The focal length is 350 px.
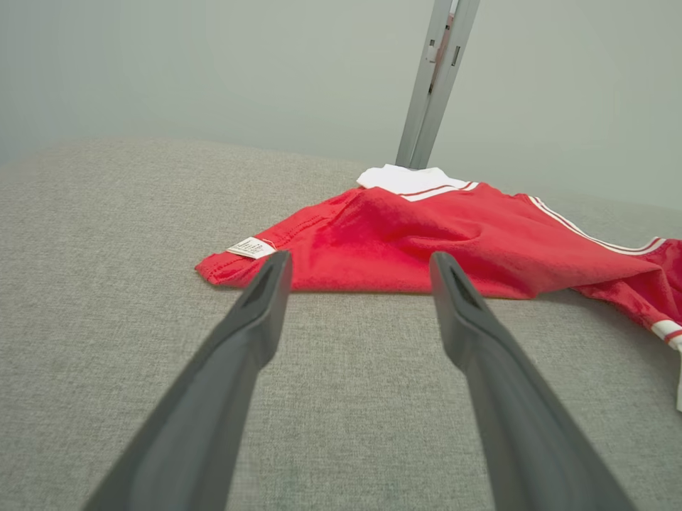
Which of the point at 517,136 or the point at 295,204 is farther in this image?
the point at 517,136

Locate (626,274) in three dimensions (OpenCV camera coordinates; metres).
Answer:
(0.217, 0.014, 0.252)

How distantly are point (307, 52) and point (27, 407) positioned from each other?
668mm

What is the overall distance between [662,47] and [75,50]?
3.778 feet

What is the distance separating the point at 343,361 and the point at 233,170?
26.0cm

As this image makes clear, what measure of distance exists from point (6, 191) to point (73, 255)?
141 mm

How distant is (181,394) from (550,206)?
19.12 inches

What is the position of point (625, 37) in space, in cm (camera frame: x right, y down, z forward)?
(55.7, -42.8, 62.1)

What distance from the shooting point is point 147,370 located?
0.194m

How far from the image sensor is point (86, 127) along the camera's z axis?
0.726 m

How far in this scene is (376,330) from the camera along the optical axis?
0.234 m

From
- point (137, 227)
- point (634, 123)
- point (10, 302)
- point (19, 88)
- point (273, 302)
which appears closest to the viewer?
point (273, 302)

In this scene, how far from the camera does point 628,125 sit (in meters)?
0.730

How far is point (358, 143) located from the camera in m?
0.757

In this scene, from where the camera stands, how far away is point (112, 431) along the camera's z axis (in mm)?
171

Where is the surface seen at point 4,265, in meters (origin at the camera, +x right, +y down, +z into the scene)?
(-0.234, 0.007, 0.236)

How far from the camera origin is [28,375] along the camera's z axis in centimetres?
18.3

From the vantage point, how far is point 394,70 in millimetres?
664

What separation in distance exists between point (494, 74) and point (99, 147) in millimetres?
692

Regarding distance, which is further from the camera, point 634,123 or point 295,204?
point 634,123

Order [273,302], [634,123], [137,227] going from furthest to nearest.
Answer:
[634,123] → [137,227] → [273,302]

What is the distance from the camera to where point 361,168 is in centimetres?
44.1
